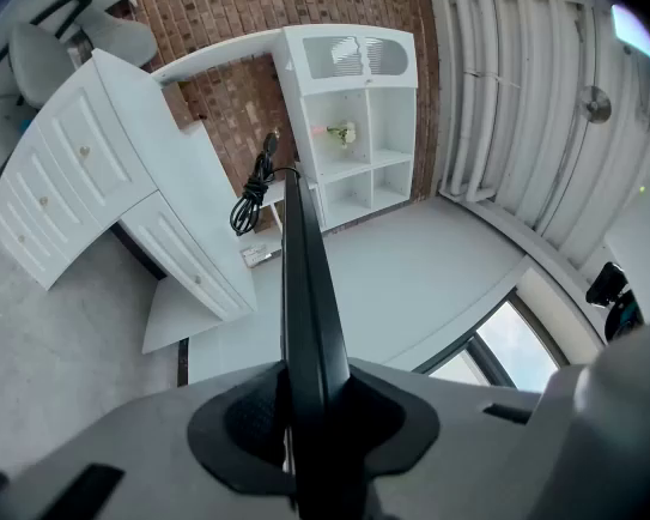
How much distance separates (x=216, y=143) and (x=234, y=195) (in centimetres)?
32.2

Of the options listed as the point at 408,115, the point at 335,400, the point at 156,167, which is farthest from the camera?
the point at 408,115

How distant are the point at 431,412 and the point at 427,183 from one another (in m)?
2.139

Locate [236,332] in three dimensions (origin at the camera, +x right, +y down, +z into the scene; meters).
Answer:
(-0.580, 0.478, 1.049)

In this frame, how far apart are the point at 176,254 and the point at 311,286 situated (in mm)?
596

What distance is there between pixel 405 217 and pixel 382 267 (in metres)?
0.684

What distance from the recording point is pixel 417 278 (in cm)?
118.7

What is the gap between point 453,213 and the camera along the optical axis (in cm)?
163.0

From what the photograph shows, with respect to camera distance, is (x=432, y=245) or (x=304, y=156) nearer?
(x=304, y=156)

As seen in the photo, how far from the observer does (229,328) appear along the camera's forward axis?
106.8 centimetres

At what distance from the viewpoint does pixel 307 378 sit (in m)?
0.083

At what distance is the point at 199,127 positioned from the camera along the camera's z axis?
2.186 feet

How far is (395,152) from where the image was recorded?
1.092m

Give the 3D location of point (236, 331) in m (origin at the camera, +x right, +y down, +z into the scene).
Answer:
(-0.581, 0.471, 1.053)

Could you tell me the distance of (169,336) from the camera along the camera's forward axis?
698mm

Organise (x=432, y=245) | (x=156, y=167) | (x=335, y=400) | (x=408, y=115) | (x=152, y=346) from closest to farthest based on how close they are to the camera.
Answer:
(x=335, y=400) < (x=156, y=167) < (x=152, y=346) < (x=408, y=115) < (x=432, y=245)

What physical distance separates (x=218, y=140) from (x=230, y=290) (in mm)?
834

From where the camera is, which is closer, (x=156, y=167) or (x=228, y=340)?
(x=156, y=167)

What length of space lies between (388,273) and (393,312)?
0.967 ft

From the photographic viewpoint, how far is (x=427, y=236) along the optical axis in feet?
4.759

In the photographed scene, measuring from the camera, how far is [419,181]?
1.654 meters

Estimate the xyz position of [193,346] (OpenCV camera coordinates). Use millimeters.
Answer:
(-903, 598, 976)

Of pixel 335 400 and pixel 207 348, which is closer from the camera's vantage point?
pixel 335 400
